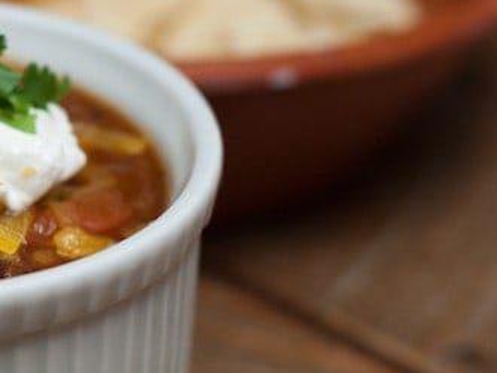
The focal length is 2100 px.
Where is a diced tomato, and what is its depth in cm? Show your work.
Location: (95, 211)
Edges: (54, 209), (131, 211)
Apparent size = sqrt((131 - 54)^2 + (211 - 209)^2) = 77 px
Actual size ≈ 1.2 cm
Distance = focal length * actual size / apparent size = 2100 * 1.2 / 77 = 32.7 cm
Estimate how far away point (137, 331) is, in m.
0.303
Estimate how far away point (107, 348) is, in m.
0.299
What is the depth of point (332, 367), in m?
0.400
